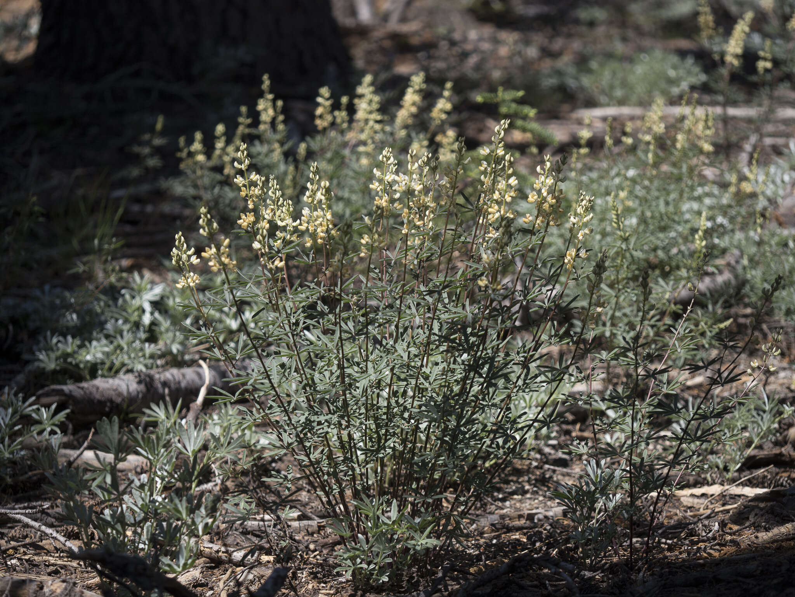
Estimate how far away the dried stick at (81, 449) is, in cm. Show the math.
Edges: (94, 430), (65, 466)
Actual span ~ 18.3 cm
Span in pixels = sqrt((94 - 65)**2 + (466 - 430)**2) = 46 px
Focal length ~ 1190 px
Distance from the camera = focal length * actual span / span in pixels = 1190 * 18.3 / 46 = 473.4 cm
